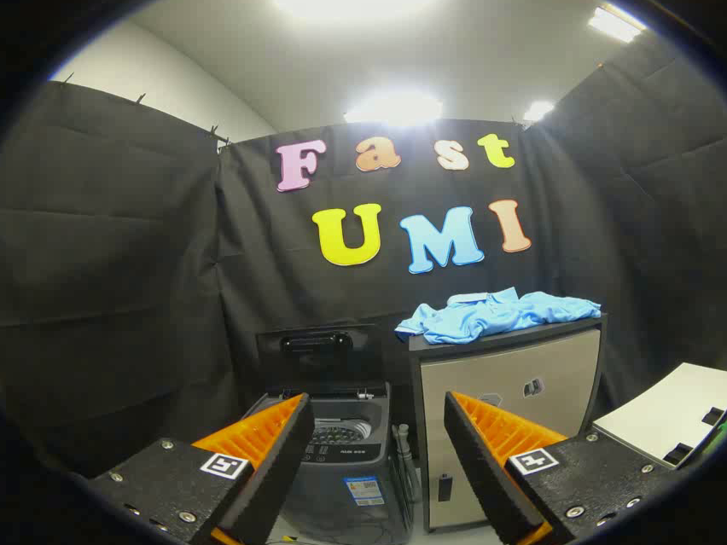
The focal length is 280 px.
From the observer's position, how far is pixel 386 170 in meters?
1.341

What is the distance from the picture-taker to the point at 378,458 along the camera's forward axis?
442 mm

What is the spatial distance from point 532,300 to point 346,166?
1141 millimetres

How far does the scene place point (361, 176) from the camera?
52.65 inches

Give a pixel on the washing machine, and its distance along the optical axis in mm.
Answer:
[345, 457], 450 mm

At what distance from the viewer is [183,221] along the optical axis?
873 millimetres

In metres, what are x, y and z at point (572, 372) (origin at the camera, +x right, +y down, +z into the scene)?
(0.414, 0.226, 0.406)

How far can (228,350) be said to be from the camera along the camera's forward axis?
104.3 cm

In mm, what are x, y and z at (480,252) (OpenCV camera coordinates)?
(550, -110, 1234)

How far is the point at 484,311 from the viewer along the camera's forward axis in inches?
21.63

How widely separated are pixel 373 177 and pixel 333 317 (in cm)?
80.8

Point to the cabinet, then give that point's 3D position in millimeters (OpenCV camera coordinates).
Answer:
(511, 389), at (273, 249, 425)

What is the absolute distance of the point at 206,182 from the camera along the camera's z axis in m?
1.006

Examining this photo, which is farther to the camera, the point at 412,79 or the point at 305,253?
the point at 412,79

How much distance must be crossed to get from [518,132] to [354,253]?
1.343 metres

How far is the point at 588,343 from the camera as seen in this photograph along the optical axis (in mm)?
398

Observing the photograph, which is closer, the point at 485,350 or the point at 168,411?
the point at 485,350

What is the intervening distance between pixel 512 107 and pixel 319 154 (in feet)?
7.982

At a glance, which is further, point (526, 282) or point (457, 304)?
point (526, 282)
